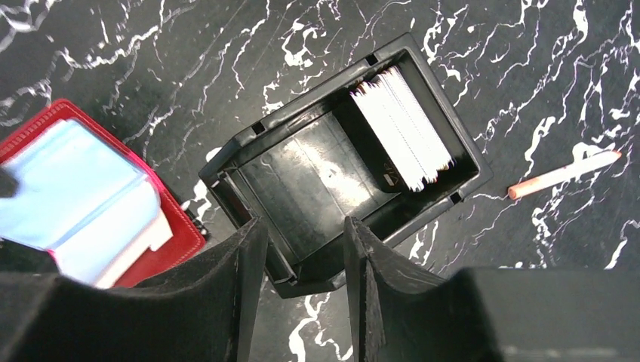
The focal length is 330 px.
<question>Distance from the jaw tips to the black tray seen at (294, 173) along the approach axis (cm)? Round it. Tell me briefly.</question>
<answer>11 centimeters more.</answer>
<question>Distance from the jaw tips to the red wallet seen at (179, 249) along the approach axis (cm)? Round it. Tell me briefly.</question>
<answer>5 centimeters more.</answer>
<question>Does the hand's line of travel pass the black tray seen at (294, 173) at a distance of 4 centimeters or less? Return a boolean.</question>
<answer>false</answer>
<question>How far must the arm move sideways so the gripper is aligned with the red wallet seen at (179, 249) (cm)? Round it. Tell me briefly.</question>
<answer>From here, 11 centimeters to the left.</answer>
